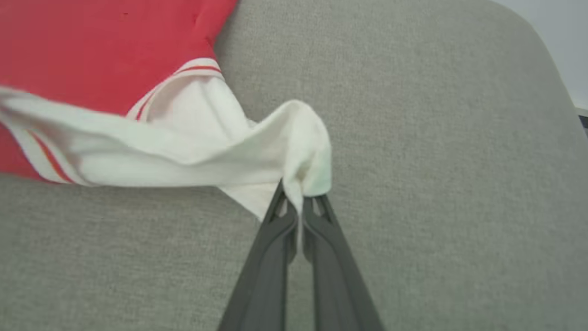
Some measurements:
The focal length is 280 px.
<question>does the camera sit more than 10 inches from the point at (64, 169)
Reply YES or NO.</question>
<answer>NO</answer>
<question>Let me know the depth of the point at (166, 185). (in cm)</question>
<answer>14.6</answer>
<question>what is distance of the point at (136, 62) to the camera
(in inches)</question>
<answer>7.5</answer>
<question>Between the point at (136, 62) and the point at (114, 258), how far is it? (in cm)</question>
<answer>13.2</answer>
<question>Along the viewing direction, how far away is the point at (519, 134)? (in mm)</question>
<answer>208</answer>
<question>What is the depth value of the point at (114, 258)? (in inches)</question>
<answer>5.6</answer>
